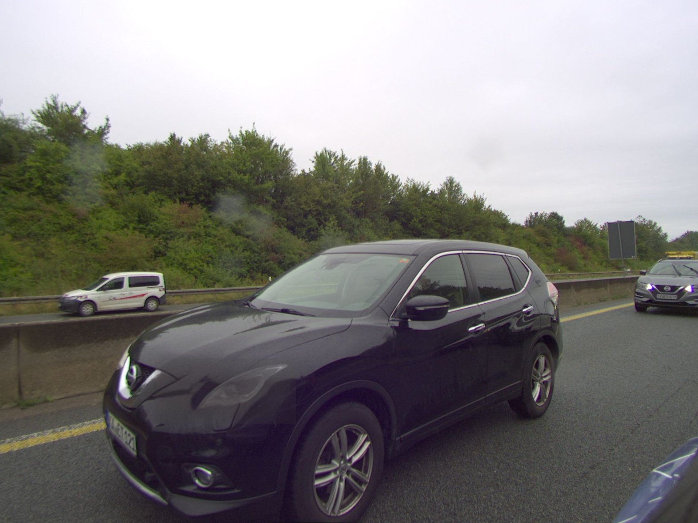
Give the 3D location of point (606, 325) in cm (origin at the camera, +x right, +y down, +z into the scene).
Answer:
(582, 140, 1029)

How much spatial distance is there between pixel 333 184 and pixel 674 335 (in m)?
38.2

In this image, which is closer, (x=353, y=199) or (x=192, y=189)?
(x=192, y=189)

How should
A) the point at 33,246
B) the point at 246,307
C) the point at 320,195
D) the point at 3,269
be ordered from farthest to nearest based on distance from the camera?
the point at 320,195, the point at 33,246, the point at 3,269, the point at 246,307

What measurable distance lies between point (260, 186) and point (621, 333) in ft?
105

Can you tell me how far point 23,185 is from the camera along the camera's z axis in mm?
27650

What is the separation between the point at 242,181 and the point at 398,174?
27.2 m

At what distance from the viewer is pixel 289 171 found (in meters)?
44.1

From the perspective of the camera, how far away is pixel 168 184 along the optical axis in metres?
33.9

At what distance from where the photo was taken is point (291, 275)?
13.1ft

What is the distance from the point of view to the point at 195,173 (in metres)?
32.7

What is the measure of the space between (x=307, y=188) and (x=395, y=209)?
52.0 ft

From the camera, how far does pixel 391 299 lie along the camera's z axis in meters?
4.14

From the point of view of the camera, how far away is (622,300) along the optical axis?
16.5 metres

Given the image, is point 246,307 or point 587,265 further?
point 587,265

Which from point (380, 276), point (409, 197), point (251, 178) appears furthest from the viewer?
point (409, 197)

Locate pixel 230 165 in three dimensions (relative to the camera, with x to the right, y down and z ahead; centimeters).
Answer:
(-1016, -792, 3652)

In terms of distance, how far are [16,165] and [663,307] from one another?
1396 inches

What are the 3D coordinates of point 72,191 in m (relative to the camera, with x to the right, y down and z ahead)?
(-19.03, -4.60, 28.54)

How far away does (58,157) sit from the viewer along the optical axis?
28.6 metres

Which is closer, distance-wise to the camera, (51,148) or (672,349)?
(672,349)

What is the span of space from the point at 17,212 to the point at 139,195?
7135 millimetres

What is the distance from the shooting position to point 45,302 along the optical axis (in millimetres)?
19733
